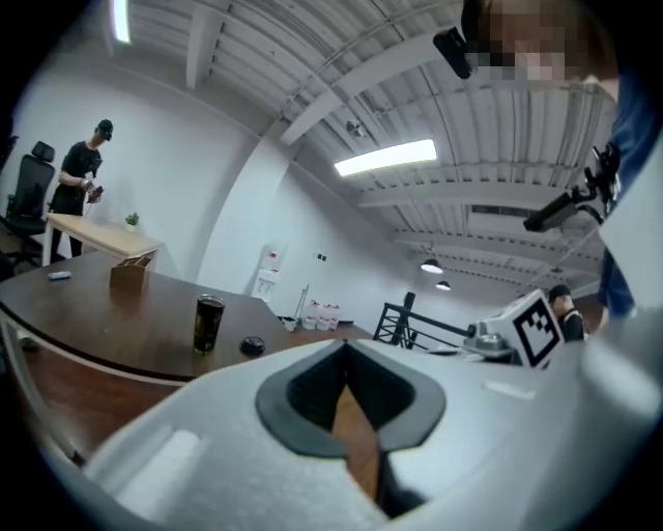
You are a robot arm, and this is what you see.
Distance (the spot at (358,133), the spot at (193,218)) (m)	2.05
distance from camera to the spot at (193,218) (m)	1.45
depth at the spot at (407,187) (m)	2.24
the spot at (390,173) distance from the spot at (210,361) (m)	2.84
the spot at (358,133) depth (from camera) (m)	1.13
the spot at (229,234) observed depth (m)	1.65
